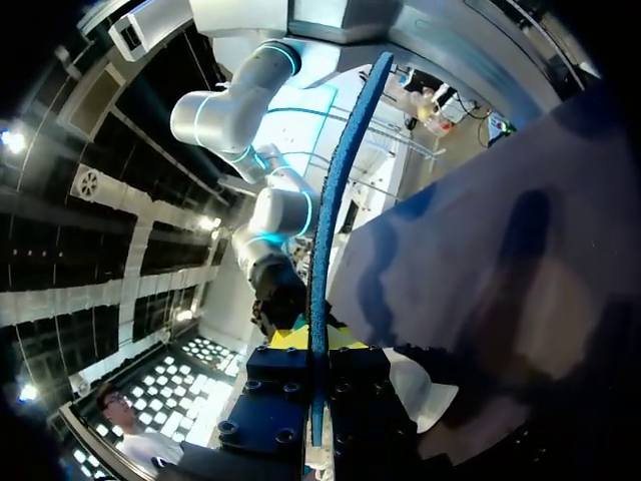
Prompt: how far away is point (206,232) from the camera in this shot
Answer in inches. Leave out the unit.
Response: 246.1

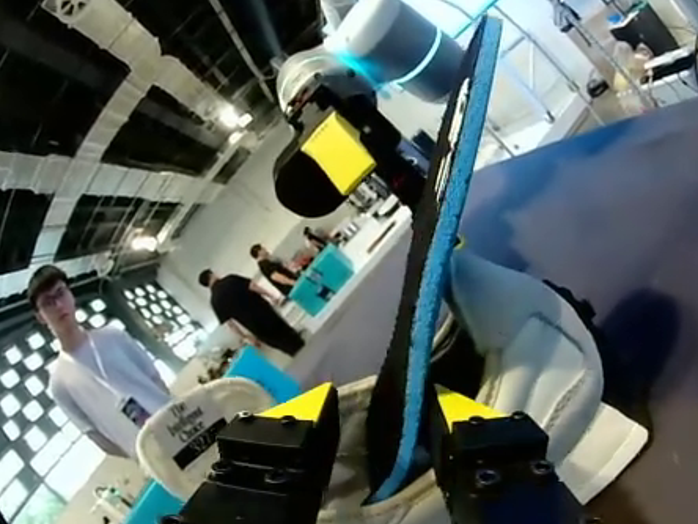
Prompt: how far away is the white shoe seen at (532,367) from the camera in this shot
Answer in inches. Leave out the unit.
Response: 3.8

